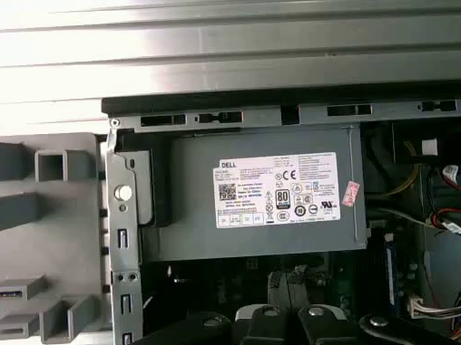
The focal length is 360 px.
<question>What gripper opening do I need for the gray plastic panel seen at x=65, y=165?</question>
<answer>2.9 cm</answer>
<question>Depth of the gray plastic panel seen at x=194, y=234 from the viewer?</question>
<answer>22.2 cm</answer>
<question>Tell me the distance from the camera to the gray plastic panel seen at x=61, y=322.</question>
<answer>34.6 cm</answer>
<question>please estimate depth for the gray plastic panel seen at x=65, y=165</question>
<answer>33.4 cm</answer>
